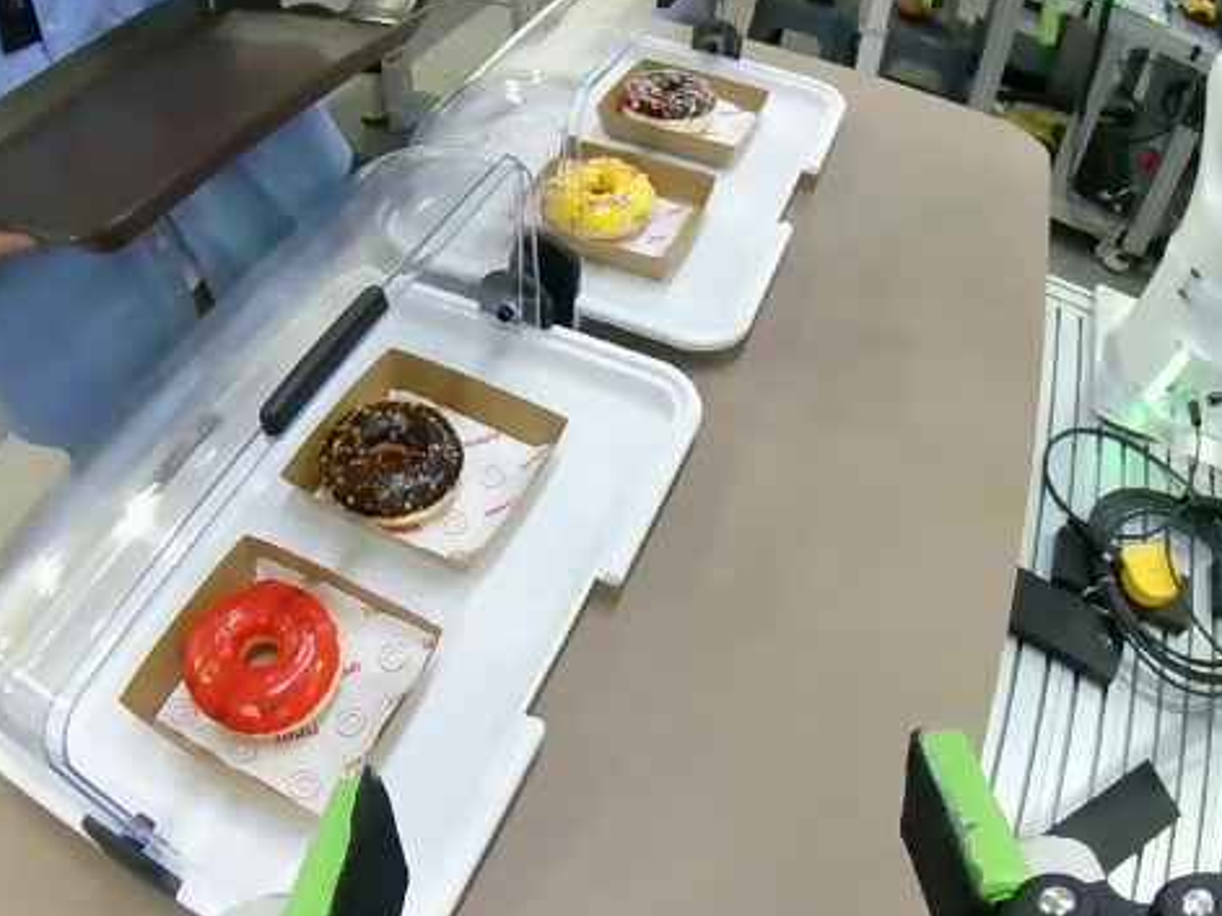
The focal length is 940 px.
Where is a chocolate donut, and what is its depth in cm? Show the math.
Location: (393, 460)
Opposite edges: (333, 430), (451, 489)
Size in pixels = √((451 − 333)² + (489 − 430)²) = 132 px
Actual size ≈ 8.7 cm
Depth = focal length × actual size ÷ size in pixels = 940 × 8.7 ÷ 132 = 62.0 cm
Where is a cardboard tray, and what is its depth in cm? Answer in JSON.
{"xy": [704, 149], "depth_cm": 83.0}
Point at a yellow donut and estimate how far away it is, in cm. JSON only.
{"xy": [600, 198], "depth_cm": 74.2}
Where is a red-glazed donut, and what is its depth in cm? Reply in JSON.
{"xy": [260, 652], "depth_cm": 51.3}
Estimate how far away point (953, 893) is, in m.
0.105
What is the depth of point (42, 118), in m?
0.517
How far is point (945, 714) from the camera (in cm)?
53.2
